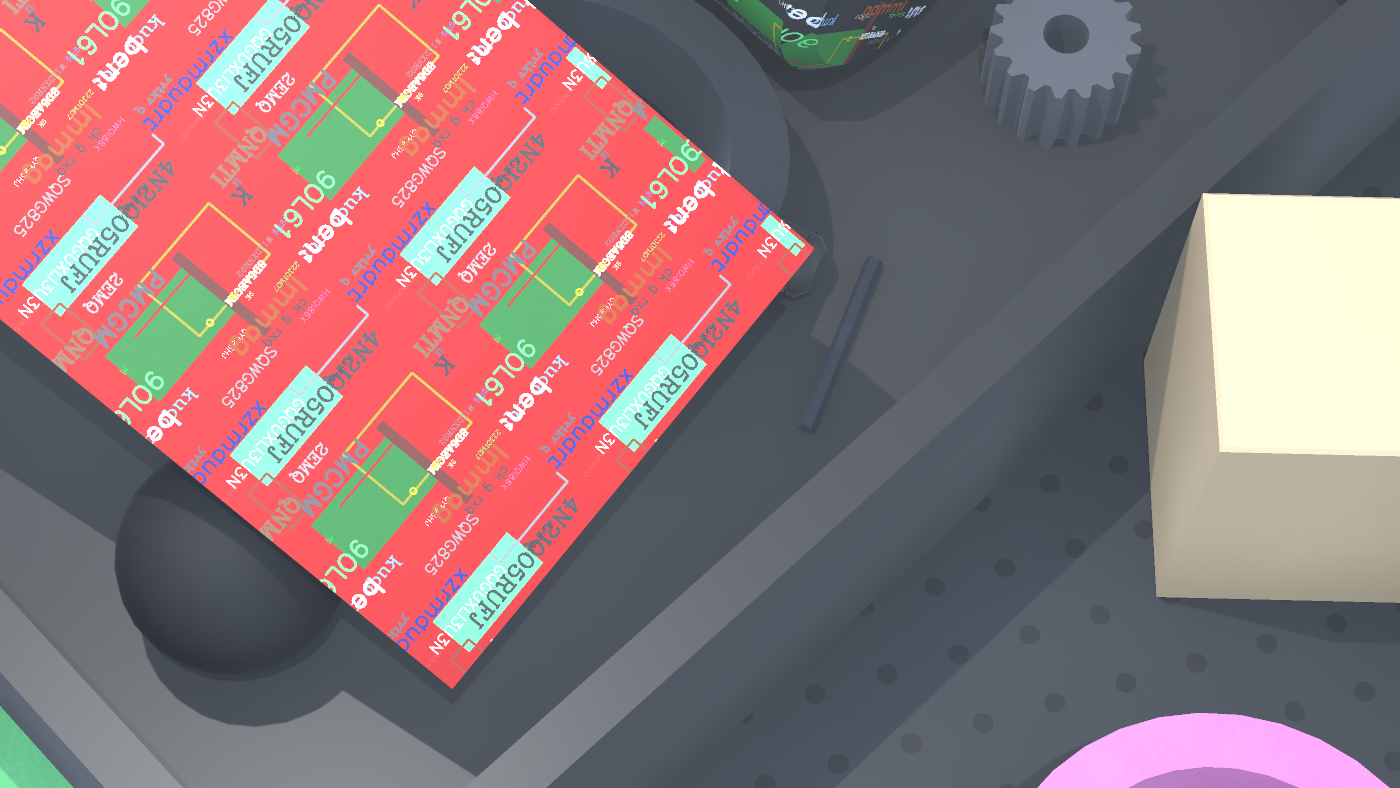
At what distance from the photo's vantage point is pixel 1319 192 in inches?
27.60

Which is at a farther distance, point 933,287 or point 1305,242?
point 933,287

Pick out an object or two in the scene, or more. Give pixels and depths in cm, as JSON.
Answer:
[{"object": "ball", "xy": [213, 581], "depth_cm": 59.8}]

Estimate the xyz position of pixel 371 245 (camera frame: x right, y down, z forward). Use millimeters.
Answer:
(-69, -31, 587)

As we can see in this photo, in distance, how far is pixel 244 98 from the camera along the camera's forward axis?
0.58 metres

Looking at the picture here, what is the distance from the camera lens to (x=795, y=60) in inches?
26.60

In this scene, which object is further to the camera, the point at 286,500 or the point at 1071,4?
the point at 1071,4

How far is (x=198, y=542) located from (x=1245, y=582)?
0.783 feet

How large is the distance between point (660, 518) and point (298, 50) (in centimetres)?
14.6

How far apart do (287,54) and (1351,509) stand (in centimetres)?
24.9

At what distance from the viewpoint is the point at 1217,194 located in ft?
1.98

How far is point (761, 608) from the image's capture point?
0.58 meters

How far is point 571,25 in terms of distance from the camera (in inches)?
26.48

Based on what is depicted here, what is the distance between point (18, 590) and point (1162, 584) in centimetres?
26.6

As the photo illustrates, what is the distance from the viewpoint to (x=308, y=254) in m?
0.58

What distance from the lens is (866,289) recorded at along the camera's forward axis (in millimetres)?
680

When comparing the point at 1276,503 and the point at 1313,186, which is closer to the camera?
the point at 1276,503

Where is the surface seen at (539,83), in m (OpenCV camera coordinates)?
(-0.034, -0.066, 0.593)
